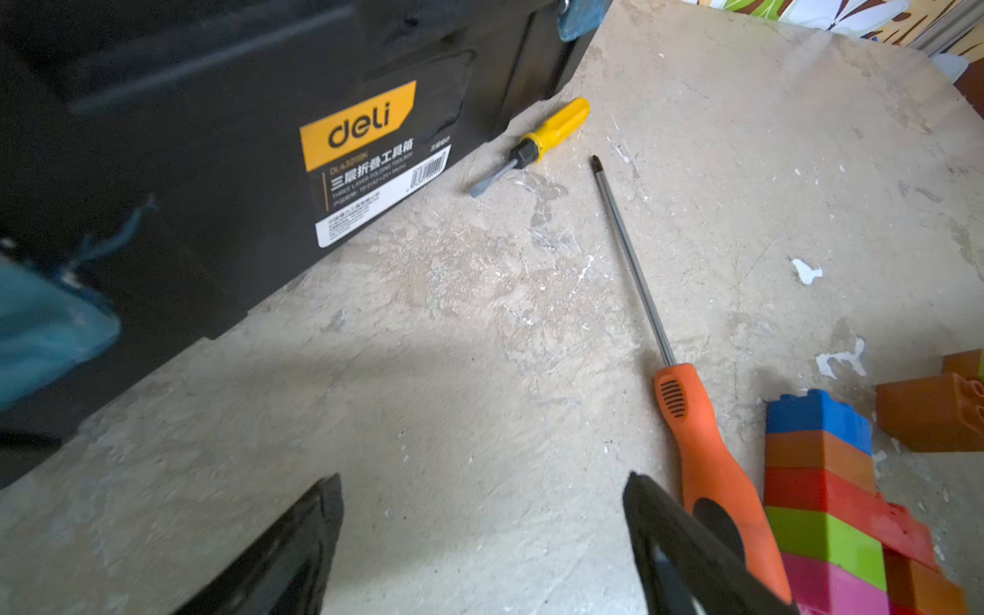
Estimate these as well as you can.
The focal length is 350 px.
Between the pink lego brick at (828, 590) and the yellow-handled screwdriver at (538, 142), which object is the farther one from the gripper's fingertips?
yellow-handled screwdriver
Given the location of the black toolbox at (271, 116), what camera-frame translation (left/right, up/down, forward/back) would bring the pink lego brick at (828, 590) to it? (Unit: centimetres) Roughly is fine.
left: 20 / up: 16 / back: 6
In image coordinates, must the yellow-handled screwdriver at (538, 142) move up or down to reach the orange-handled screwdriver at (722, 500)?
down
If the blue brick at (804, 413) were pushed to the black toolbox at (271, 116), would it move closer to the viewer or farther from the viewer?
closer
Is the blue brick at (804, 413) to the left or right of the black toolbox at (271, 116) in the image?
right
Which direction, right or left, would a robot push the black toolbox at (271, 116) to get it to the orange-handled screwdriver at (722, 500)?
right
